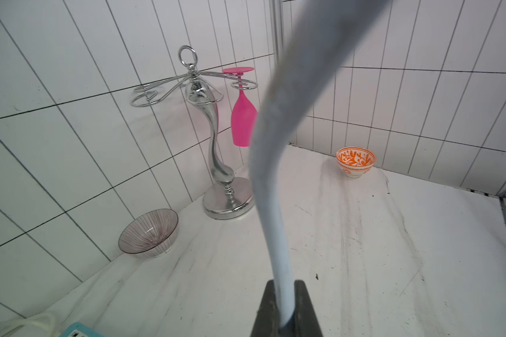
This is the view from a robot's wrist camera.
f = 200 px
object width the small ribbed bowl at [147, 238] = 11.3 centimetres.
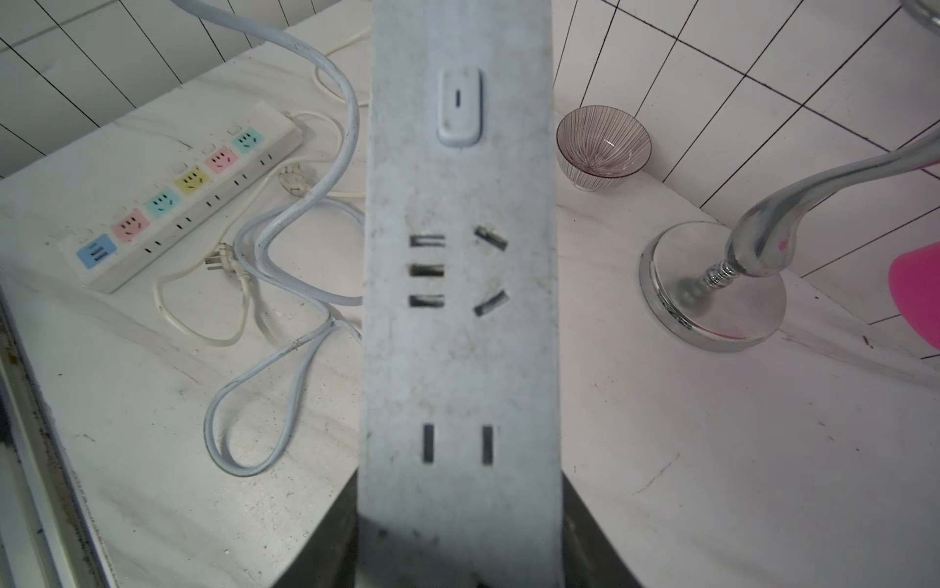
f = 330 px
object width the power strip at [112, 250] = 7.0 centimetres.
